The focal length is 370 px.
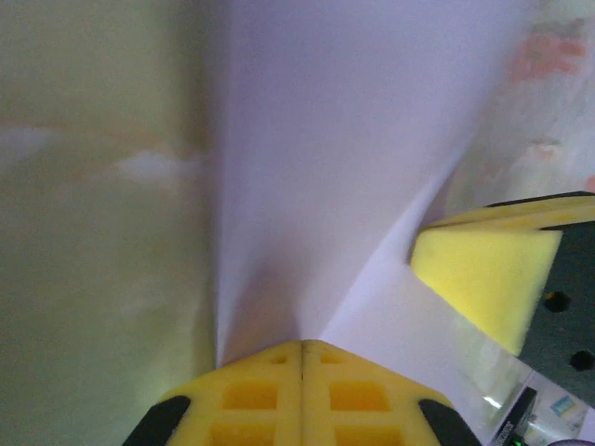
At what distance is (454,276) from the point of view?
0.11 metres

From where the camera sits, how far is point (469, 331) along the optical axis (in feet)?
0.65

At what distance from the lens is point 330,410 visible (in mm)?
61

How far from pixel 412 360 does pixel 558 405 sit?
19.14 inches

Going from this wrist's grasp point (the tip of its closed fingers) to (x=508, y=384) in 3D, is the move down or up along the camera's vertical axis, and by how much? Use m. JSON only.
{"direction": "down", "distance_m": 0.117}

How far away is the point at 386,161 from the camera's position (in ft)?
0.33

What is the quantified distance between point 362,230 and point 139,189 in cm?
6.2

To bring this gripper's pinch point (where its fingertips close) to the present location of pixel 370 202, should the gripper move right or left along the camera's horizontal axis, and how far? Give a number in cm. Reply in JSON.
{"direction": "right", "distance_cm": 1.9}

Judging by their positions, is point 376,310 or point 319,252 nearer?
point 319,252

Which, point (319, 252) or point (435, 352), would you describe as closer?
point (319, 252)

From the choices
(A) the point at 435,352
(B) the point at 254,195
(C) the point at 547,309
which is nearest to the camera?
(B) the point at 254,195

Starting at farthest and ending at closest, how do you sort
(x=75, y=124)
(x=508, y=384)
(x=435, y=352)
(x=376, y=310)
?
1. (x=508, y=384)
2. (x=435, y=352)
3. (x=376, y=310)
4. (x=75, y=124)

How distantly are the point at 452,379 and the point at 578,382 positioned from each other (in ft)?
0.37

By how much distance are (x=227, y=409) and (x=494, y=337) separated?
0.254 ft

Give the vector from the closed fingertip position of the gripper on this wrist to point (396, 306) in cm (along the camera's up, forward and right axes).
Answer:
(0.1, 3.2, 3.3)

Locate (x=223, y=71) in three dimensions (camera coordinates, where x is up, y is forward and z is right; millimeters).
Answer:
(25, 60, -12)

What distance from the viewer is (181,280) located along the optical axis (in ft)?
0.21

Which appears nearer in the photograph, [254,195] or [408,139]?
[254,195]

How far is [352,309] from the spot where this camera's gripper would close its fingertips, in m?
0.02

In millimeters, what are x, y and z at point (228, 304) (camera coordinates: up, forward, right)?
(-17, 74, -14)

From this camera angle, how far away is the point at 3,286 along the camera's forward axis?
0.05 meters

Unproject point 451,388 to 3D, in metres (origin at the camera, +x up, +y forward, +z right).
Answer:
(-0.093, 0.202, 0.086)

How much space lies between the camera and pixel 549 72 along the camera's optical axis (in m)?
0.18

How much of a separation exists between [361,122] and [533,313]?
6.7cm

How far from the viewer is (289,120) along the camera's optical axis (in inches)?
2.87

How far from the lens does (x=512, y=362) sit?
0.32m
